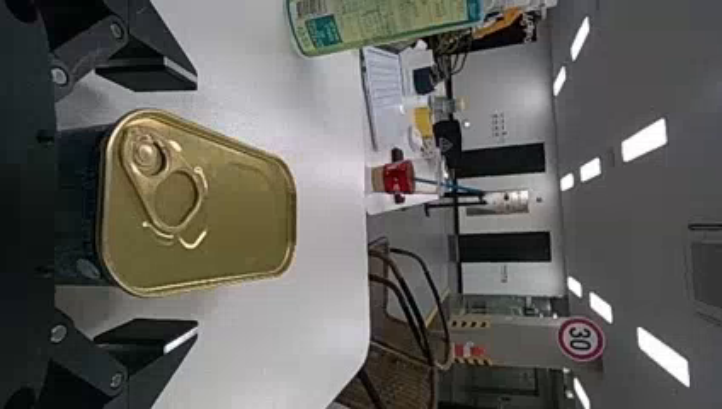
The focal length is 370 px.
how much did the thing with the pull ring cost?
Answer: can't tell from the photo
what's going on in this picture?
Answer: a sideways view of a gripper at a white table with a gold-topped tin in front of it, with chairs, another cluttered table and a pillar with a round 30 sign in the background.
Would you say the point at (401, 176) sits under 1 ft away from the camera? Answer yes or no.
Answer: no
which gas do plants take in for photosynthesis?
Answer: carbon dioxide
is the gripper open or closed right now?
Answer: it's open
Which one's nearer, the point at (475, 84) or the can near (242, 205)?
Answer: the can near (242, 205)
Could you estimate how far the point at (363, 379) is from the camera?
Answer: approximately 3.0 ft
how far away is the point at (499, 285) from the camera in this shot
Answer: approximately 28.0 ft
